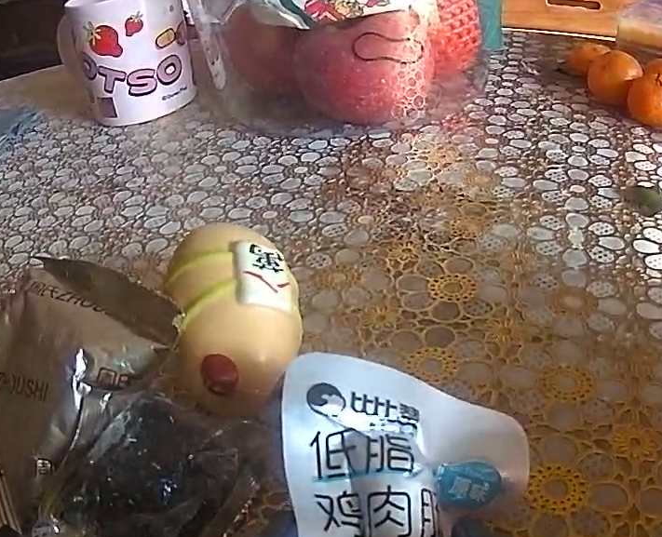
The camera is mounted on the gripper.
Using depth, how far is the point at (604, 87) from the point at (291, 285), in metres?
roughly 0.282 metres
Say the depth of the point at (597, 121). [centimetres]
roughly 39.5 centimetres
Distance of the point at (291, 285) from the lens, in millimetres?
roughly 231 millimetres
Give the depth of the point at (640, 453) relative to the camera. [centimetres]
roughly 20.0 centimetres
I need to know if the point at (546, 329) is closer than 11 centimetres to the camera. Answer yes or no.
no
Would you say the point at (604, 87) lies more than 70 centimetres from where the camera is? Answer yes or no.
no
